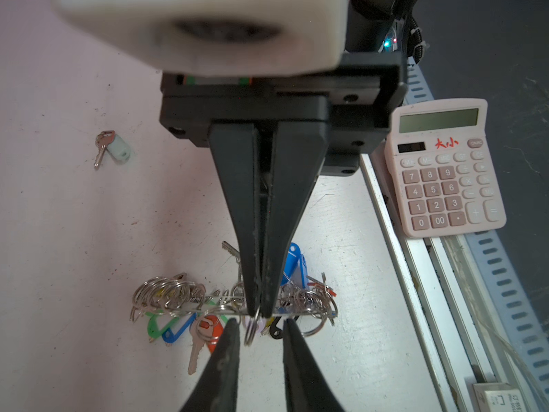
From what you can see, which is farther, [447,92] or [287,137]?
[447,92]

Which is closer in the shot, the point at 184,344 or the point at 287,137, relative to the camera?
the point at 287,137

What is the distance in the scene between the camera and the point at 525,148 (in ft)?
1.072

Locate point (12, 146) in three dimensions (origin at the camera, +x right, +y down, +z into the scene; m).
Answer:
(-0.361, -0.077, 0.294)

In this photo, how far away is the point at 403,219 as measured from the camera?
279mm

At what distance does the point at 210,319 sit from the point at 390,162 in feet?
0.893

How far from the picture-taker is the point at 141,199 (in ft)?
0.931

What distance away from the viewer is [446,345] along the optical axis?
0.857 feet

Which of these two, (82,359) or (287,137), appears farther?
(82,359)

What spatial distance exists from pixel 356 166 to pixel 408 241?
20.3 centimetres

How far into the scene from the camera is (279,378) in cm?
24.2

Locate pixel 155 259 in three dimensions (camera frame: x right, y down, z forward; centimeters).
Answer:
(-14.1, 5.9, 26.6)

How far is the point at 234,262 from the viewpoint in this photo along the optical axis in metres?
0.271

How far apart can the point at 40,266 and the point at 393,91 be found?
379 millimetres

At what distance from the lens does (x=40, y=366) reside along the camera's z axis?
0.231 m

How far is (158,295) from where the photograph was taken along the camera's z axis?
0.250m

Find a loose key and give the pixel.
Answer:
(111, 148)

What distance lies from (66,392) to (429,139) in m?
0.479
